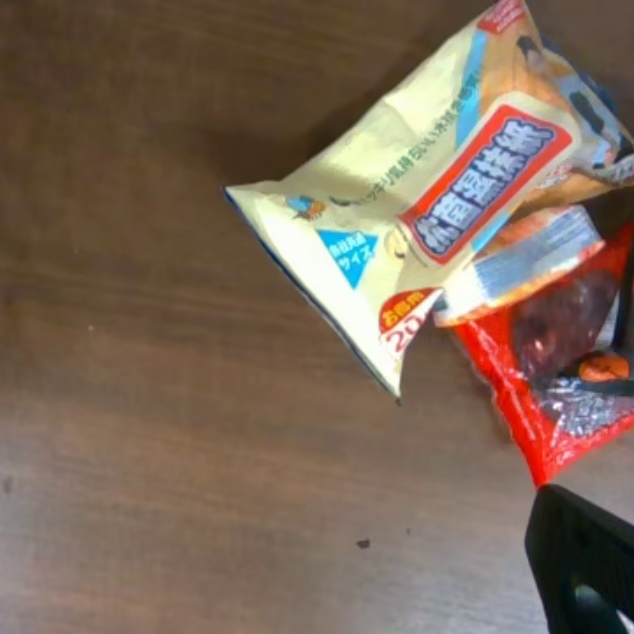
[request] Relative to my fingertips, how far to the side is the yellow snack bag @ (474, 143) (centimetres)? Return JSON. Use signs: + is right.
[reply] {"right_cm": 11.3}
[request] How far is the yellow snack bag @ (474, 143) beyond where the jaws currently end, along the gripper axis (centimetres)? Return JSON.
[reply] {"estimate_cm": 22.8}
